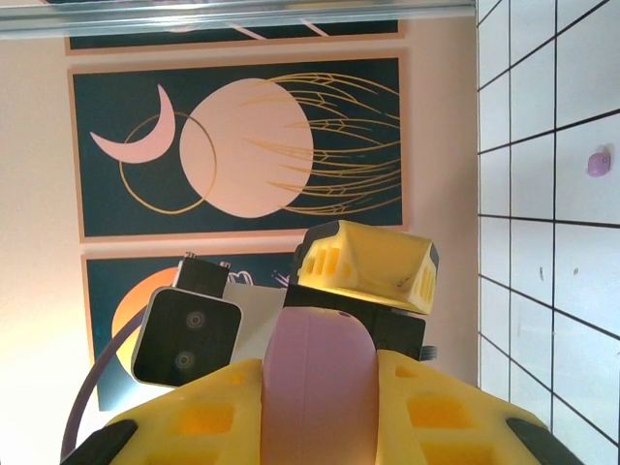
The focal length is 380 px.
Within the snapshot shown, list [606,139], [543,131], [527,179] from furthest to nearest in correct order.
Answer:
[527,179] > [543,131] > [606,139]

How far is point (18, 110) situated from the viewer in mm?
734

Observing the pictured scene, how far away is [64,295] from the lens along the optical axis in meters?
0.751

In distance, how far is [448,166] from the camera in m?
0.700

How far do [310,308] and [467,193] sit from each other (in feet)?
2.227

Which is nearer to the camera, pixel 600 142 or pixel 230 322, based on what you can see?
pixel 230 322

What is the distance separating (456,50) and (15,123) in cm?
84.9

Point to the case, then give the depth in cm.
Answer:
(318,387), 7.6 cm

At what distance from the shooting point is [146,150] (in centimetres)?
72.5

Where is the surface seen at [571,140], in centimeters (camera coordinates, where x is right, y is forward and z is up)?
(27.0, 39.2, 9.9)

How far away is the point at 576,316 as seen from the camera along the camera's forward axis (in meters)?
0.395

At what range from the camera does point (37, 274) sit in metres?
0.753

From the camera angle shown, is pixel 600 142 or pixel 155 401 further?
pixel 600 142

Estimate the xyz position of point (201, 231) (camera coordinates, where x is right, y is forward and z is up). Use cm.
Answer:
(-20.6, 73.1, 1.1)

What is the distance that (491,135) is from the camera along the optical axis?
57.2 centimetres

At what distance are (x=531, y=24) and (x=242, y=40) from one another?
18.75 inches

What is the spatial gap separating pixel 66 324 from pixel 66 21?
1.885ft

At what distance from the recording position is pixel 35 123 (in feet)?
2.410
